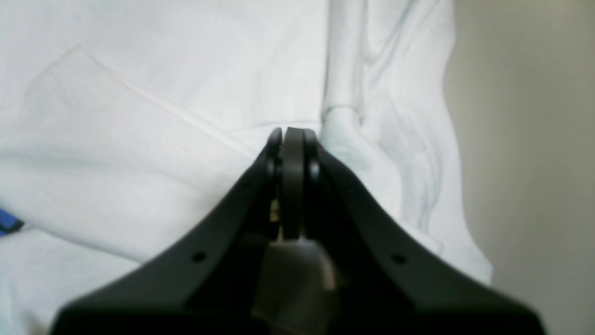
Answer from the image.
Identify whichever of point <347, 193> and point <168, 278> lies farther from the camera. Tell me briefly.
That would be point <347, 193>.
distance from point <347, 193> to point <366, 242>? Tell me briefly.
Roughly 21 mm in a straight line.
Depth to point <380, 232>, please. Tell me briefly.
Approximately 65 mm.
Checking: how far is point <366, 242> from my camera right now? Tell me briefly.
Somewhere near 62 mm.
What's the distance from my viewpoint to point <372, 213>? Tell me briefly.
Looks like 72 mm.
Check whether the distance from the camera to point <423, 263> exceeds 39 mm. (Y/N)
Y
